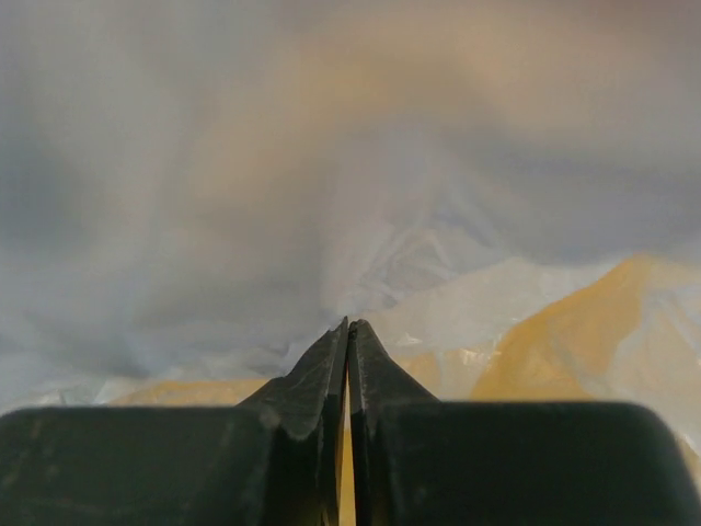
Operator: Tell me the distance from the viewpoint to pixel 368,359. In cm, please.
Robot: 10.2 centimetres
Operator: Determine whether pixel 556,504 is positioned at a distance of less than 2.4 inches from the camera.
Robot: yes
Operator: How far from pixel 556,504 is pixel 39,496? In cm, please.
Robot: 3.3 centimetres
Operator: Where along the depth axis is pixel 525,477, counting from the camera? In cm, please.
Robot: 3.1 centimetres
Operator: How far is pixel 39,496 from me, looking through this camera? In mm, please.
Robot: 30 millimetres
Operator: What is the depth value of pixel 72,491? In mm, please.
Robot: 31 millimetres
